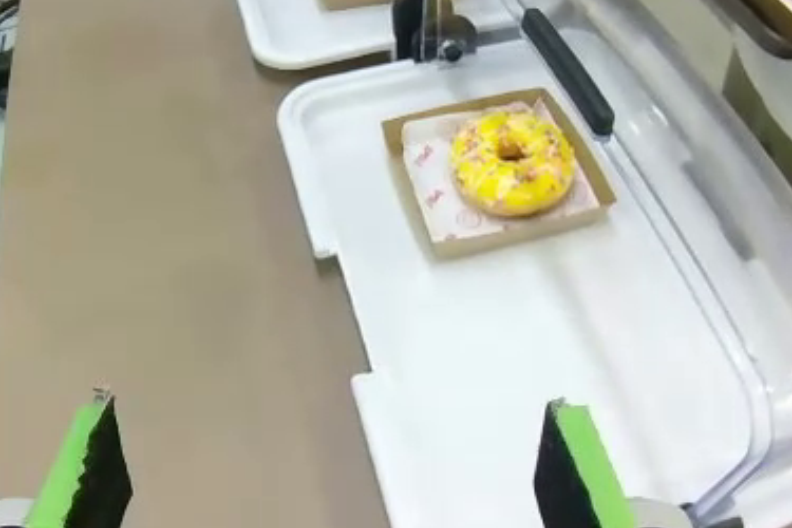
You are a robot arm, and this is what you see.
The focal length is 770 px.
how wide the yellow donut at pixel <514, 165> is?
A) 3.7 in
B) 1.4 in
C) 2.3 in
-> A)
Depth of the tray at pixel <626, 338> from the viewer?
A) 82.9 in
B) 50.7 in
C) 19.0 in
D) 31.0 in
-> C)
I'd like the distance from the camera to the yellow donut at pixel <514, 165>.
A) 21.8 in
B) 30.7 in
-> A)
Tell me the distance from the camera to the cardboard box at pixel <522, 229>.
A) 44.6 in
B) 20.9 in
C) 9.8 in
-> B)
